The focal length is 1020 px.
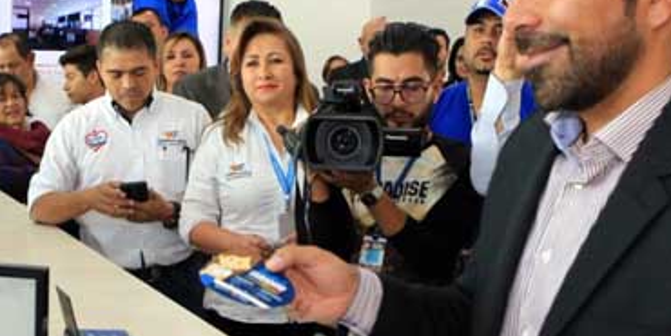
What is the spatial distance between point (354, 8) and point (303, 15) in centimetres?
43

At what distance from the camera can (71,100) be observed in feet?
17.7

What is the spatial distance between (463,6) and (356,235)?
30.4 feet

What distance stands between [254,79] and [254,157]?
259 mm

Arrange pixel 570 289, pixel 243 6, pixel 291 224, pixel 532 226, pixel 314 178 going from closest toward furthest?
1. pixel 570 289
2. pixel 532 226
3. pixel 314 178
4. pixel 291 224
5. pixel 243 6

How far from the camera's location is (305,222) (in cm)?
275

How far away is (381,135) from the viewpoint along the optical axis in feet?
8.05

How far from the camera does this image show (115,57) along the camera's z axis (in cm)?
369

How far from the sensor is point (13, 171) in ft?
14.9

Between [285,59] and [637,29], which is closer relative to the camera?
[637,29]

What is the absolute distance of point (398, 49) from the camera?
111 inches

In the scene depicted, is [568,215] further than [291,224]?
No

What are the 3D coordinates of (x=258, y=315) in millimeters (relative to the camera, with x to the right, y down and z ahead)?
(-229, 436, 3018)

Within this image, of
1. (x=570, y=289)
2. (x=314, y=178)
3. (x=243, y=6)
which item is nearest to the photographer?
(x=570, y=289)

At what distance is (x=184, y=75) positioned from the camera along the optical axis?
4.74 meters

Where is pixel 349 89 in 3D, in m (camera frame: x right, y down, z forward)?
(0.03, -0.19, 2.48)

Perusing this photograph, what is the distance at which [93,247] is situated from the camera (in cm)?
364

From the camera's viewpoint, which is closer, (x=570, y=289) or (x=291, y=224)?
(x=570, y=289)

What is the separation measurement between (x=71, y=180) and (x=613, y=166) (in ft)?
8.57

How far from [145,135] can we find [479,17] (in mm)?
1310

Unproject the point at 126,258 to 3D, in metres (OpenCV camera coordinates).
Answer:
(-0.74, 0.32, 3.54)

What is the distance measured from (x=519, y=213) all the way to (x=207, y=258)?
203cm

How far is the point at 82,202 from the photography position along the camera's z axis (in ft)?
11.5
